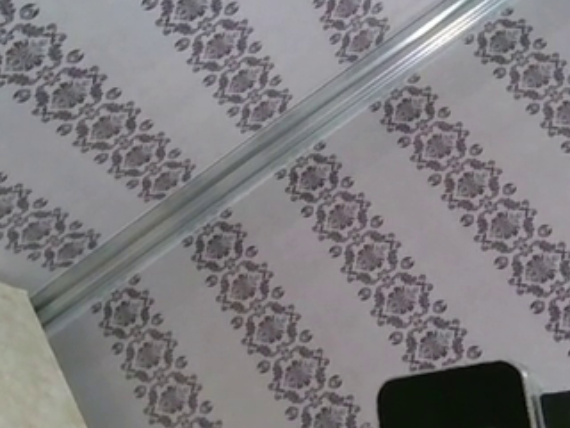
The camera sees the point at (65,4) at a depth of 586 mm.
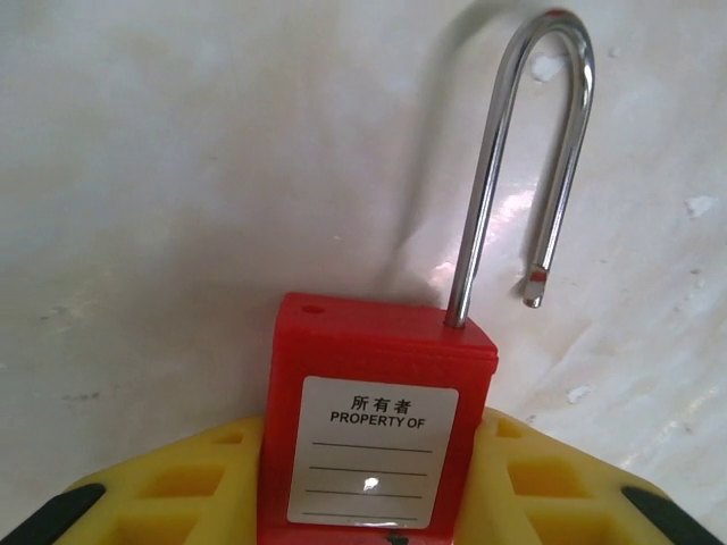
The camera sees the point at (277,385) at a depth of 74 mm.
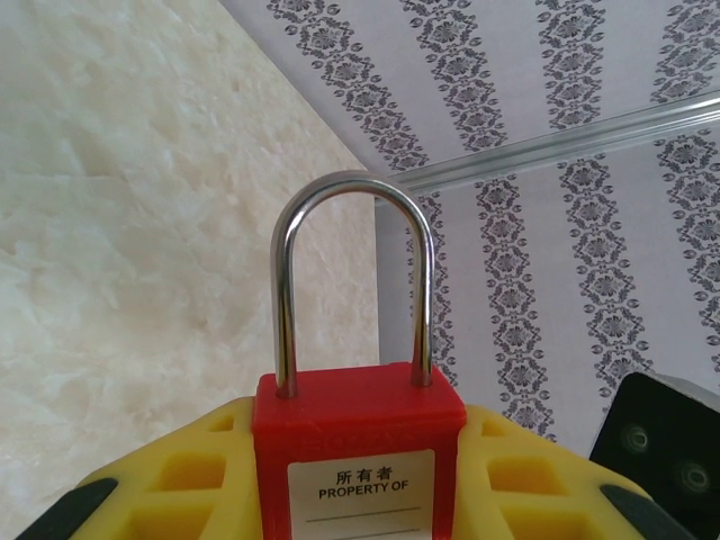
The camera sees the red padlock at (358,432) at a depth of 76 mm.
